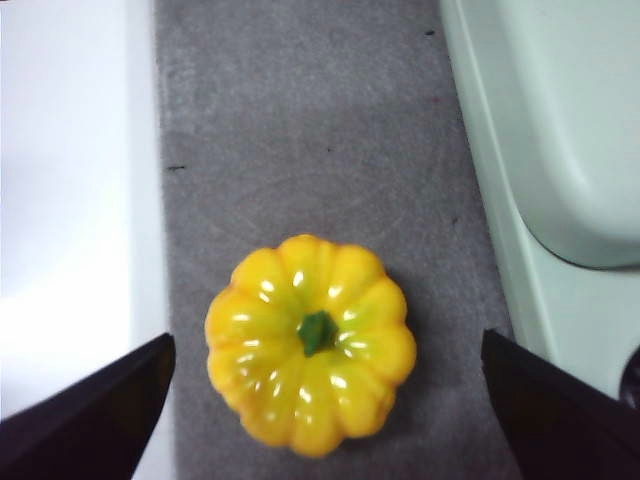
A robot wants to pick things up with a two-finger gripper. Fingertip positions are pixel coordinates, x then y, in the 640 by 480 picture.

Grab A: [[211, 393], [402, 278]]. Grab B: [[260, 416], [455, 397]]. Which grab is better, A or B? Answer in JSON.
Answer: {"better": "A", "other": "finger_hits_object"}

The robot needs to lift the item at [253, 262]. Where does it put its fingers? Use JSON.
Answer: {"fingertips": [[204, 378], [415, 301]]}

